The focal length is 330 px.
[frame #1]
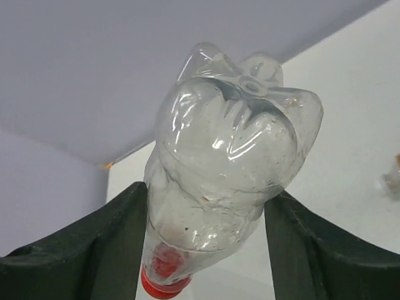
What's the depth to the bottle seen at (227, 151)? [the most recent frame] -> 114 millimetres
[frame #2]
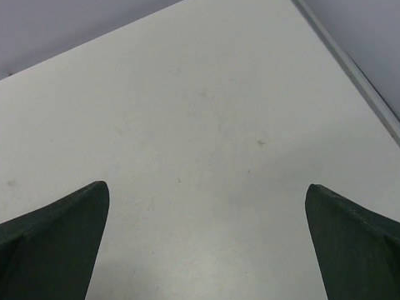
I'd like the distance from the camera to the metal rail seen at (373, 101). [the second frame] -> 518 millimetres
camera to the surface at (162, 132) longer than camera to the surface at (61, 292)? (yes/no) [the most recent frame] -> Yes
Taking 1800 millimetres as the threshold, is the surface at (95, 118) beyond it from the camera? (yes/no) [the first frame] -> No
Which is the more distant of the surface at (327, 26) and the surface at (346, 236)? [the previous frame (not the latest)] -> The surface at (327, 26)
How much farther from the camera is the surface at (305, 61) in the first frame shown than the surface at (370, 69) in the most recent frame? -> 103 millimetres
